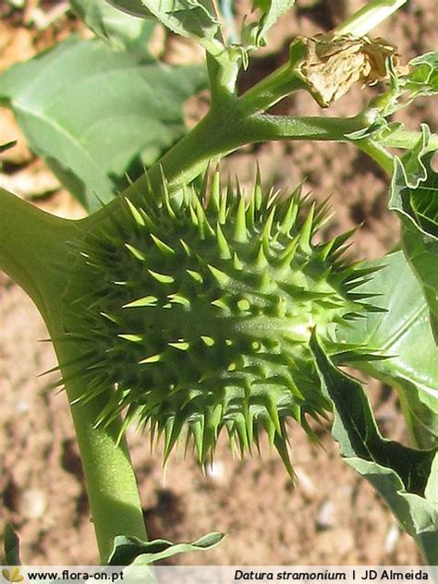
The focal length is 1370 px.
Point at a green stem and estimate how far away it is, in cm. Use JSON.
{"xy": [272, 90], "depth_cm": 22.3}
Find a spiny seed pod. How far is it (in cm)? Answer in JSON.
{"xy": [214, 314], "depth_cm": 21.7}
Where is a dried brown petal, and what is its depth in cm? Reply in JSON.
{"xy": [343, 64], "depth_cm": 21.5}
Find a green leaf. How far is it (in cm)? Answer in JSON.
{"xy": [155, 549], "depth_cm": 20.5}
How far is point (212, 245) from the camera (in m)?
0.219
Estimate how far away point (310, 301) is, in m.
0.218
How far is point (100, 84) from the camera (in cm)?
31.7
